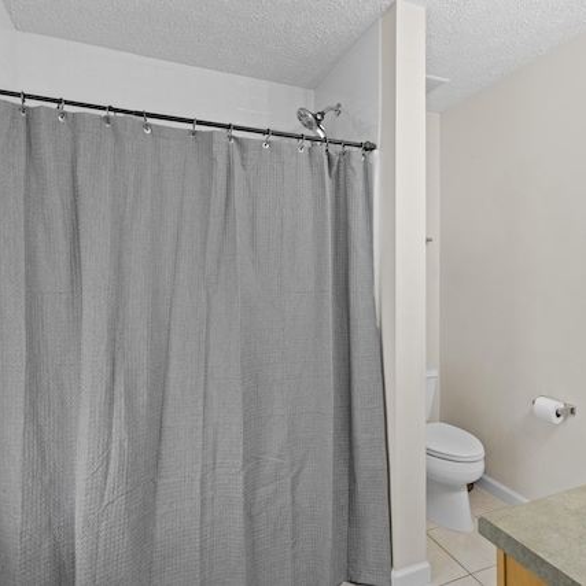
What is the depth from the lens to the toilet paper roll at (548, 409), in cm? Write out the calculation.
Edge pixels: (532, 404), (564, 416)
True size across the line of sight ≈ 16.7 cm
Apparent size = √((564 − 532)² + (416 − 404)²) = 34 px
Focal length ≈ 440 px
Distance = focal length × true size ÷ apparent size = 440 × 16.7 ÷ 34 = 216.1 cm
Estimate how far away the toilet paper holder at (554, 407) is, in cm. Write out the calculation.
Edge pixels: (532, 406), (576, 409)
True size across the line of sight ≈ 21.6 cm
Apparent size = √((576 − 532)² + (409 − 406)²) = 44 px
Distance = focal length × true size ÷ apparent size = 440 × 21.6 ÷ 44 = 216.0 cm
